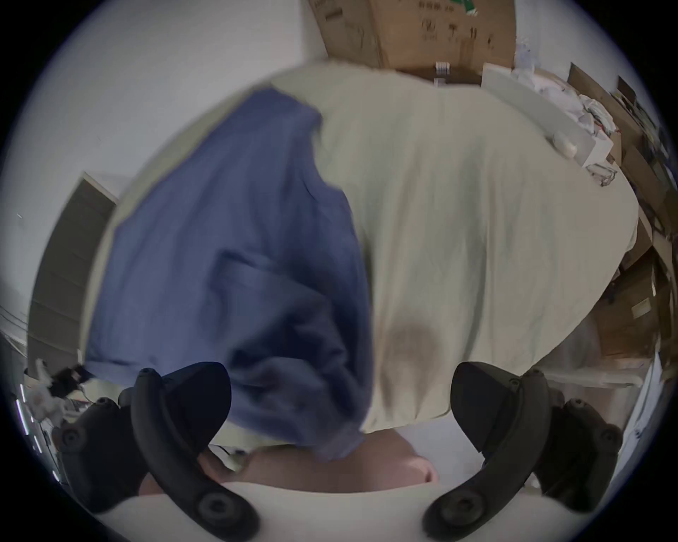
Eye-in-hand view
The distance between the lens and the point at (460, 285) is 4.6 inches.
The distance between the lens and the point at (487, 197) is 5.3 inches.
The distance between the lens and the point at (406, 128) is 7.5 inches.
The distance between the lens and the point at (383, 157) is 6.9 inches.
